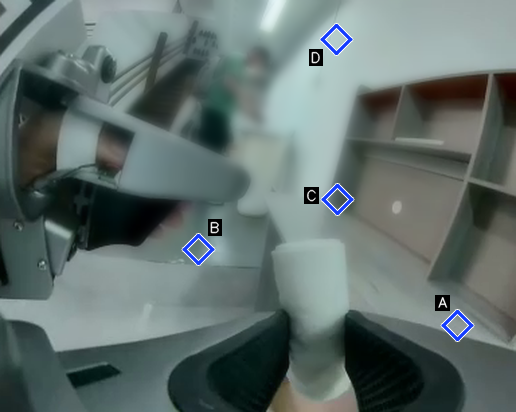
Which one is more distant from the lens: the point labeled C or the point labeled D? The point labeled D.
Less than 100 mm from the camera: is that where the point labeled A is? No.
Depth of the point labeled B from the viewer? 1173 mm.
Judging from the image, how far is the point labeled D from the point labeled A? 1965 mm.
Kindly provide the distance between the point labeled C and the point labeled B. 817 mm.
